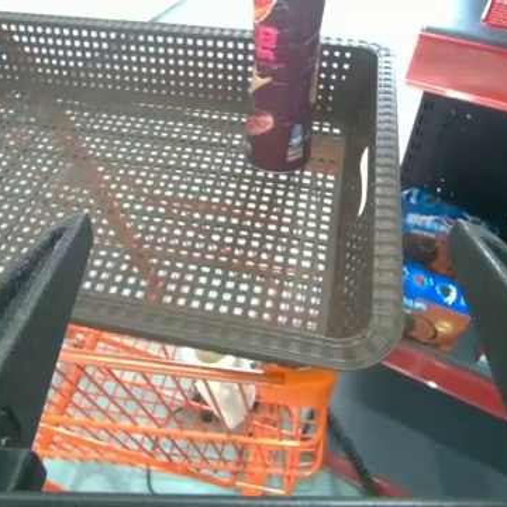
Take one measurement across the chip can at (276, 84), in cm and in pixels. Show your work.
Real size ≈ 4.8 cm
Endpoints: (252, 83), (312, 86)
Size in the image = √((312 - 252)² + (86 - 83)²) = 60 px
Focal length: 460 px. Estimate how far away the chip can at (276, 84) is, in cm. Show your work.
Distance = focal length × real size / size in the image = 460 × 4.8 / 60 = 36.8 cm
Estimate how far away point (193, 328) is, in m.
0.249
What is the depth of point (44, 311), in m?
0.098
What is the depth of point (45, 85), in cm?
53.1
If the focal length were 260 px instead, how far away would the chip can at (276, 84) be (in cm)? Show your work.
Distance = focal length × real size / size in the image = 260 × 4.8 / 60 = 20.8 cm
